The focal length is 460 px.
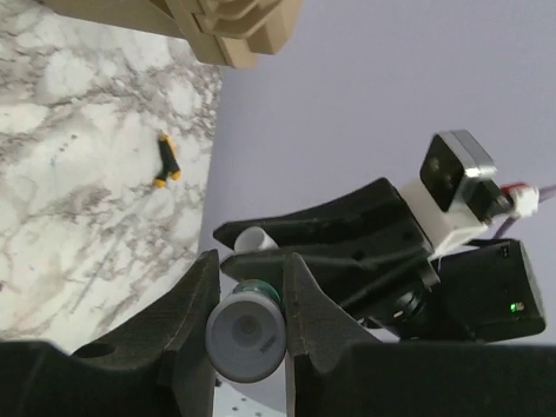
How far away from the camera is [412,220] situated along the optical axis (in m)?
0.294

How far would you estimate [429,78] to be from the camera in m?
0.745

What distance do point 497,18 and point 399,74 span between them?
165 millimetres

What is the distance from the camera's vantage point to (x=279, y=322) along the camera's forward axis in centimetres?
10.6

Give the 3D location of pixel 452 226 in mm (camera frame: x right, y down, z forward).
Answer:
(111, 12, 294)

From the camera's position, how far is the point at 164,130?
2.104ft

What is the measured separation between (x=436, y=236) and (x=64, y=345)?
435 millimetres

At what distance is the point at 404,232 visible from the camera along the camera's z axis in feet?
0.935

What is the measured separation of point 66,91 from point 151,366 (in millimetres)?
440

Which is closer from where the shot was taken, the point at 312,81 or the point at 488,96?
the point at 488,96

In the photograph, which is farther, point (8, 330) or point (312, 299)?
point (8, 330)

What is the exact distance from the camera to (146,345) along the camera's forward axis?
0.076 metres

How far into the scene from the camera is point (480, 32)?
717 mm

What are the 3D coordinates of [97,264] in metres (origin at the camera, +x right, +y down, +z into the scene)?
(-0.218, 0.067, 0.552)

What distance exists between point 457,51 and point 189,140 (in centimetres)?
44.9

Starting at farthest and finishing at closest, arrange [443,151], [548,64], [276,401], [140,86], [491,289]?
1. [276,401]
2. [548,64]
3. [140,86]
4. [491,289]
5. [443,151]

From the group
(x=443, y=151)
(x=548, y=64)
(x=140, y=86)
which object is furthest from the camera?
(x=548, y=64)

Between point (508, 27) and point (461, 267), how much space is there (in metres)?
0.534

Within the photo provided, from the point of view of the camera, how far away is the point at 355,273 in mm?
281

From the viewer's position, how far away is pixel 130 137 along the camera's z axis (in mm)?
562

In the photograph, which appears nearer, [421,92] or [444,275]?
[444,275]

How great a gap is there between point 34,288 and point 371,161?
0.544 meters

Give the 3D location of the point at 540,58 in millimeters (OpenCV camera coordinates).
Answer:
(399, -229, 698)
